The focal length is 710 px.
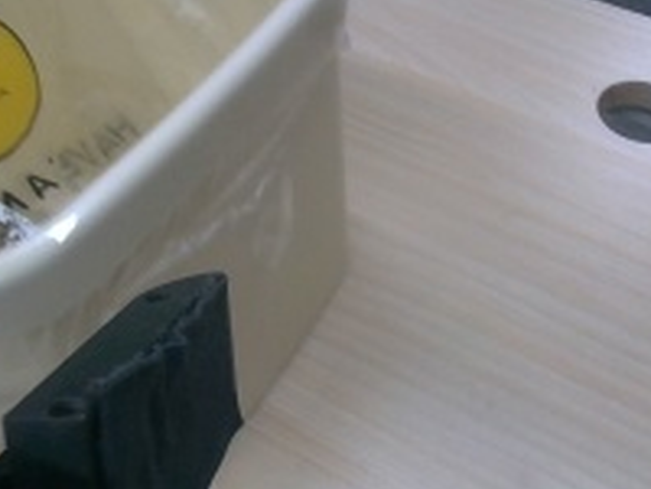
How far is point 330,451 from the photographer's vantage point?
274 millimetres

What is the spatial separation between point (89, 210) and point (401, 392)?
0.163 m

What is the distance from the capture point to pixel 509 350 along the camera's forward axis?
0.291 meters

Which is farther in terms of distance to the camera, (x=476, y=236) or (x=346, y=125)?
(x=346, y=125)

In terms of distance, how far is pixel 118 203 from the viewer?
16.4 cm

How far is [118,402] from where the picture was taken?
6.8cm

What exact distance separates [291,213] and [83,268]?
9.5cm

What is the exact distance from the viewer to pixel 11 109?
317mm

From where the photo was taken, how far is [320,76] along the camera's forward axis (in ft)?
0.737

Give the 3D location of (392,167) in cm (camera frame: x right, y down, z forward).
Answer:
(3.5, -3.9, 35.9)

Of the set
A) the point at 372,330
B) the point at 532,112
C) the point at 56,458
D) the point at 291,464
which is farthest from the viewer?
the point at 532,112

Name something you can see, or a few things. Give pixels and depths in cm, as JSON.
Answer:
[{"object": "bin", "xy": [281, 47], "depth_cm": 19.5}]

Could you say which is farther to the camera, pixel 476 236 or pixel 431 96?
pixel 431 96

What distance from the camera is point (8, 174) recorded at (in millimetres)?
330

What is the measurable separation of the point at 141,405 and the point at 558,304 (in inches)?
10.21

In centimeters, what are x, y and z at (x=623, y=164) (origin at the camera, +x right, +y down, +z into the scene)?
(15.3, -4.1, 34.7)

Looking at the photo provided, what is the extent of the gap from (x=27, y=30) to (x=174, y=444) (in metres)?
0.276

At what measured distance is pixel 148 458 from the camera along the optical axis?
7.2cm
